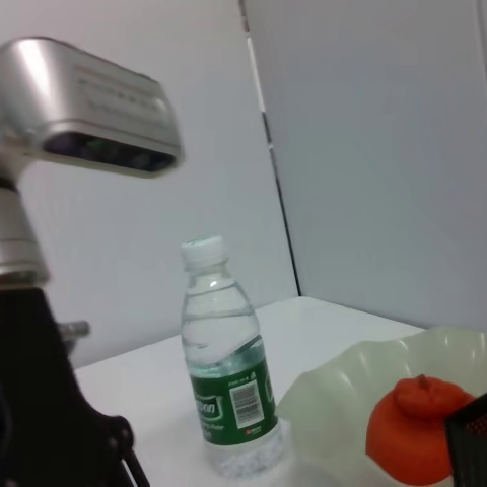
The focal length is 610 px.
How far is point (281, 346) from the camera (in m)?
0.730
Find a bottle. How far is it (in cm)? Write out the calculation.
Location: (224, 359)
Edge pixels: (187, 366), (264, 348)
Size in pixels = sqrt((264 - 187)^2 + (366 - 348)^2) = 79 px
Real size ≈ 5.9 cm
Distance = focal length * real size / size in pixels = 610 * 5.9 / 79 = 45.6 cm
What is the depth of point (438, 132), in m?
0.608
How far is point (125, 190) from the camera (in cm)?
82.2
